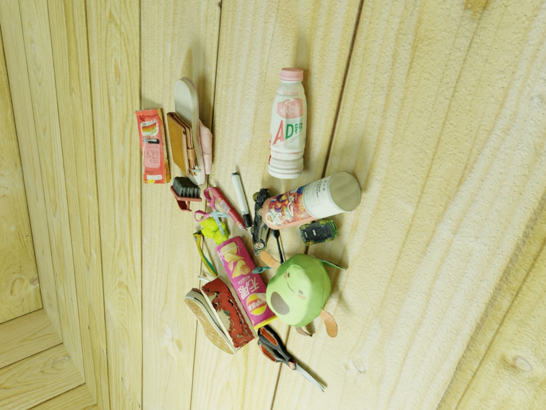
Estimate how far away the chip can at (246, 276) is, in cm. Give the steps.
Edges: (226, 239), (268, 323)
True size across the view ≈ 22.0 cm
Size in pixels = √((268 − 226)² + (323 − 239)²) = 94 px
Focal length ≈ 520 px
Distance from the camera = focal length × true size ÷ size in pixels = 520 × 22.0 ÷ 94 = 121.7 cm
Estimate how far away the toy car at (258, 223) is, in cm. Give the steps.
Edges: (261, 188), (261, 251)
True size across the view ≈ 13.6 cm
Size in pixels = 251 − 188 = 63 px
Distance from the camera = focal length × true size ÷ size in pixels = 520 × 13.6 ÷ 63 = 112.3 cm
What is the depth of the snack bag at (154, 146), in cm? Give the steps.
Edges: (148, 109), (157, 183)
True size across the view ≈ 21.0 cm
Size in pixels = √((157 − 148)² + (183 − 109)²) = 75 px
Distance from the camera = focal length × true size ÷ size in pixels = 520 × 21.0 ÷ 75 = 145.6 cm
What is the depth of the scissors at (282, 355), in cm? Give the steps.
Edges: (264, 325), (323, 391)
True size across the view ≈ 20.5 cm
Size in pixels = √((323 − 264)² + (391 − 325)²) = 89 px
Distance from the camera = focal length × true size ÷ size in pixels = 520 × 20.5 ÷ 89 = 119.8 cm
